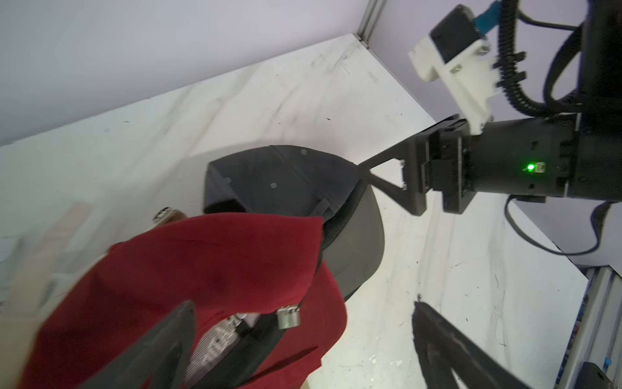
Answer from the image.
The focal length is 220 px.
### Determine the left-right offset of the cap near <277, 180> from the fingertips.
Left: 4.2 cm

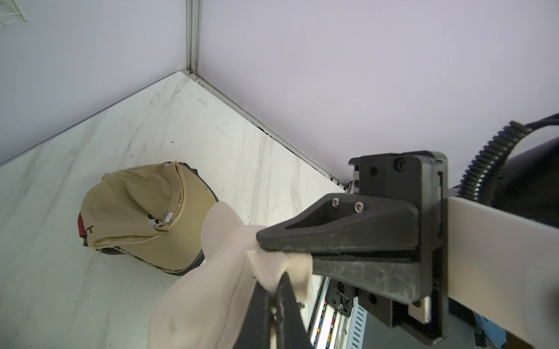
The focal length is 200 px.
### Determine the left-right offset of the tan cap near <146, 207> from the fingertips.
Left: 26.1 cm

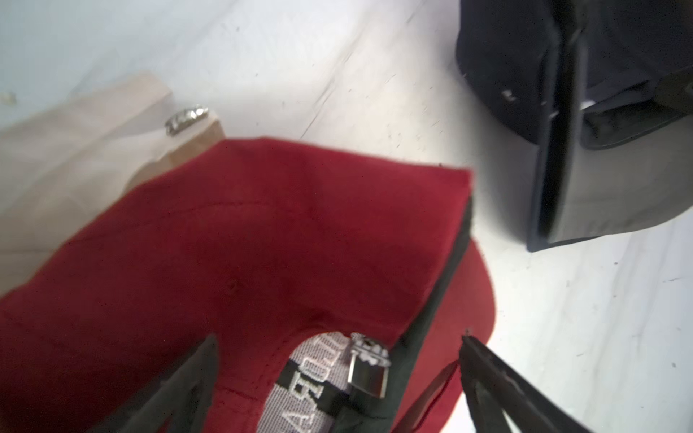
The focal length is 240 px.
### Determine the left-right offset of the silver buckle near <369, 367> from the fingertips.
Right: 1.4 cm

